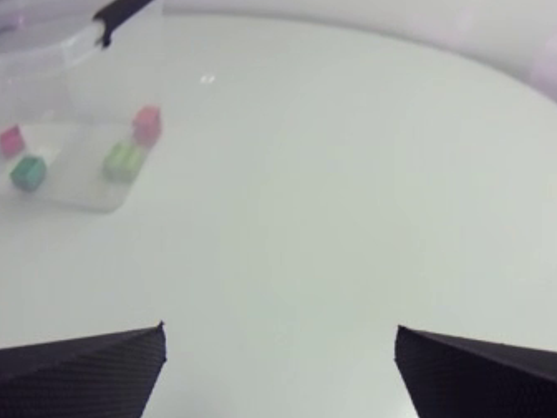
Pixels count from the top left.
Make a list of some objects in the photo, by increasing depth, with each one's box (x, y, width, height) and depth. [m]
green cube: [10, 156, 36, 36]; 0.313 m
green cube: [103, 143, 45, 39]; 0.339 m
pink cube: [133, 106, 29, 42]; 0.356 m

